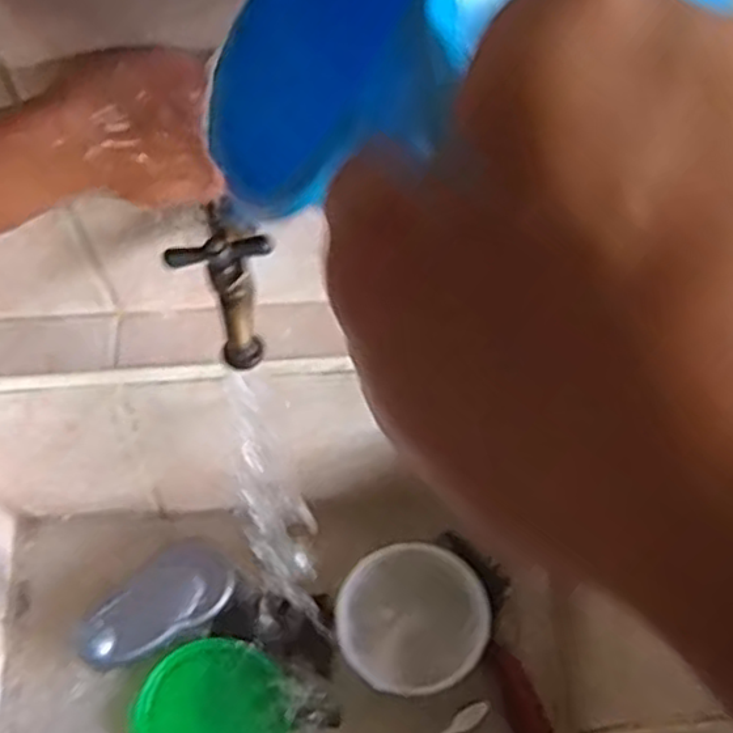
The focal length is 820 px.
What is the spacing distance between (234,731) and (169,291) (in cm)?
34.5

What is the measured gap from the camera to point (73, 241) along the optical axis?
55.1cm

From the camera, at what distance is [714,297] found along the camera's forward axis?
82mm

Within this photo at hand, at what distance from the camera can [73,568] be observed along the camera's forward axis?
2.247 feet

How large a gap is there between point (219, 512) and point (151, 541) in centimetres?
6.5

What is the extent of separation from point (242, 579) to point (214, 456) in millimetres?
107

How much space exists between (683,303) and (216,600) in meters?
0.614

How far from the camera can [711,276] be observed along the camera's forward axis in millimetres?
82

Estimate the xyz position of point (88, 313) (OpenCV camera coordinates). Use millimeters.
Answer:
(-205, -37, 603)

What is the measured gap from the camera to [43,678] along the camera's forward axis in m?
0.640

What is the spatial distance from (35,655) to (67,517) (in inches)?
4.63

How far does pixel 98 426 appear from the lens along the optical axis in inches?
24.63

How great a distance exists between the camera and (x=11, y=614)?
2.171 feet

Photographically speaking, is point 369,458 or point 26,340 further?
point 369,458

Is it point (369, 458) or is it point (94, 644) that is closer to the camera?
point (94, 644)

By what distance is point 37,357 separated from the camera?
1.953 feet

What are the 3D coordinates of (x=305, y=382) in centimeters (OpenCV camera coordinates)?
(-4.5, 1.4, 60.4)

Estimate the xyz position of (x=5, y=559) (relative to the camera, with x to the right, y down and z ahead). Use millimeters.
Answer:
(-303, 163, 666)

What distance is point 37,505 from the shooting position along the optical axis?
0.686m
